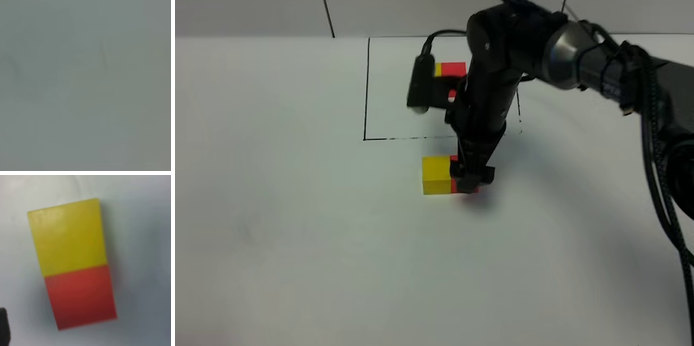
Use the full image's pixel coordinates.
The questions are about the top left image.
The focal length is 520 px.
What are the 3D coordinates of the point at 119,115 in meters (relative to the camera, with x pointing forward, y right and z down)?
(0.418, 0.027, 0.023)

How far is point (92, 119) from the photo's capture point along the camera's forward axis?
414 millimetres

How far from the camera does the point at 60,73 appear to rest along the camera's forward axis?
0.433 metres

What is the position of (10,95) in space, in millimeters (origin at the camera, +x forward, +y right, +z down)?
(418, -60, 8)

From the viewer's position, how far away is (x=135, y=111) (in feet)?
1.382

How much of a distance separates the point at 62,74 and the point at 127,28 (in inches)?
3.04

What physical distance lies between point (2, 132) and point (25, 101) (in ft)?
0.106

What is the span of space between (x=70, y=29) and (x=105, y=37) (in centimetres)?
3.2

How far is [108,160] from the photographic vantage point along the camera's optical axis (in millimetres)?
397

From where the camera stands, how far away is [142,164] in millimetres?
398

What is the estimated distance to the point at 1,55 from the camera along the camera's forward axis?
0.437 meters

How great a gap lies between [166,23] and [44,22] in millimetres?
109

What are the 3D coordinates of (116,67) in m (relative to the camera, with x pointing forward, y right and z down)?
(0.441, 0.026, -0.015)

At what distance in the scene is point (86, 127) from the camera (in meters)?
0.410

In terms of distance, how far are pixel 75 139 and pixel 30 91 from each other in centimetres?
5.6

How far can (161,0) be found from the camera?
0.486 m

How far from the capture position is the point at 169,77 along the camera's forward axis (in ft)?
1.450

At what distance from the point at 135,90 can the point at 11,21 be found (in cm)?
12.5
